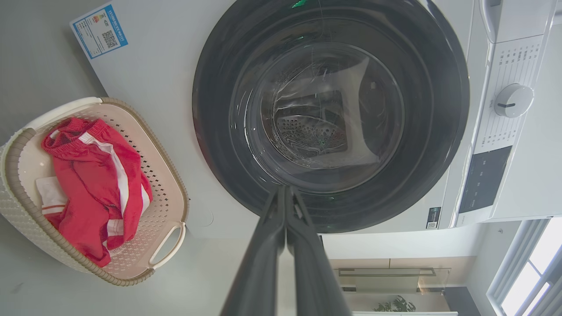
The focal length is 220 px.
**Estimate depth: the point at (359, 22). (Unit: inches)**
roughly 11.5 inches

**For this image, determine the depth of the point at (194, 163). (Unit: inches)**
roughly 17.4 inches

**How far does the washing machine at (153, 87) lie from the point of view of this shot (inches)?**
roughly 14.6 inches

**Camera distance of the point at (289, 17) (inches)?**
roughly 11.8 inches

**Distance of the point at (46, 199) from the lens (inches)?**
roughly 11.9 inches

**What's nearer the camera in this picture, the point at (415, 44) or the point at (181, 40)?**
the point at (415, 44)

**how far away is the point at (425, 155) from the camera in this shot
(Unit: inches)**
roughly 13.4 inches

**What distance is there between the point at (359, 22) and the washing machine at (153, 87) (inches)?**
roughly 13.9 inches

